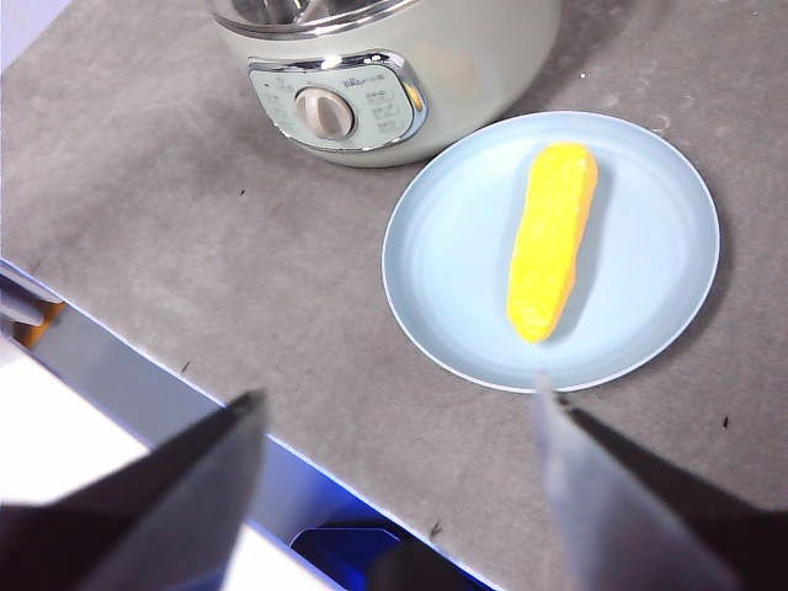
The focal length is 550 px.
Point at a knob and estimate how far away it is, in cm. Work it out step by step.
Pixel: (326, 113)
Opposite edges: (303, 90), (348, 135)
Size in the image = √((348 - 303)² + (135 - 90)²) = 64 px
True size ≈ 4.0 cm
Distance = focal length × true size / size in the image = 550 × 4.0 / 64 = 34.4 cm
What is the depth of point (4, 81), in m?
0.701
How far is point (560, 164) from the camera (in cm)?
34.3
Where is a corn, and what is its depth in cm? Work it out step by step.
Pixel: (562, 181)
Opposite edges: (527, 340), (570, 142)
Size in the image = √((570 - 527)² + (340 - 142)²) = 203 px
True size ≈ 12.9 cm
Distance = focal length × true size / size in the image = 550 × 12.9 / 203 = 35.0 cm
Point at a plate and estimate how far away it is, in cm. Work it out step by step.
Pixel: (649, 249)
Opposite edges: (383, 251), (718, 251)
Size in the image = 718 - 383 = 335 px
True size ≈ 20.0 cm
Distance = focal length × true size / size in the image = 550 × 20.0 / 335 = 32.8 cm
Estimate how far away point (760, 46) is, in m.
0.391
